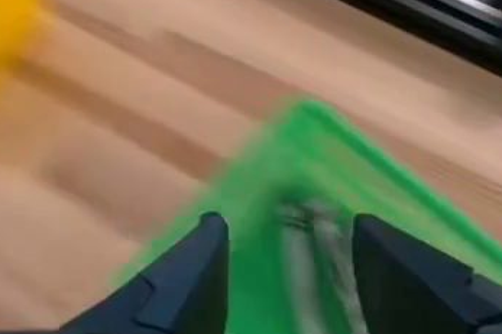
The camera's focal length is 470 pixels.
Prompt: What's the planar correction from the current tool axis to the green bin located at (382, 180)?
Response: 44 mm to the right; 25 mm down

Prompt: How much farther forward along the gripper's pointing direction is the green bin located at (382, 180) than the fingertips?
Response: 87 mm

